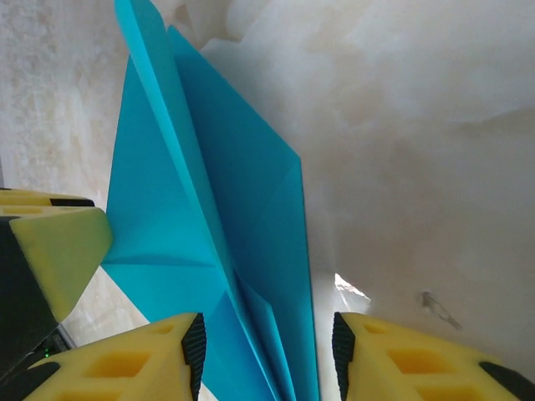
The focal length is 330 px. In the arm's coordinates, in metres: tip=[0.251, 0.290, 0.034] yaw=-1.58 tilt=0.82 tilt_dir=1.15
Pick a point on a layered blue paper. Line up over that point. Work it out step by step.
Layered blue paper: pixel (171, 206)
Spot straight below the gripper: (318, 302)
Error right in the image ≈ -0.061 m
Error up in the image ≈ 0.027 m
Image right, in the arm's axes = (cos(yaw), sin(yaw)) = (cos(-1.58), sin(-1.58)) = (-0.009, -1.000)
Image up, in the arm's axes = (-sin(yaw), cos(yaw)) = (1.000, -0.009)
Move = error right · image right + error up · image up = -0.061 · (-0.009, -1.000) + 0.027 · (1.000, -0.009) = (0.028, 0.061) m
Target = tip + move = (0.251, 0.290) + (0.028, 0.061) = (0.279, 0.351) m
Distance to move = √(0.028² + 0.061²) = 0.067 m
Lined up to begin with (within 0.02 m)? 0.067 ≥ 0.02, so no
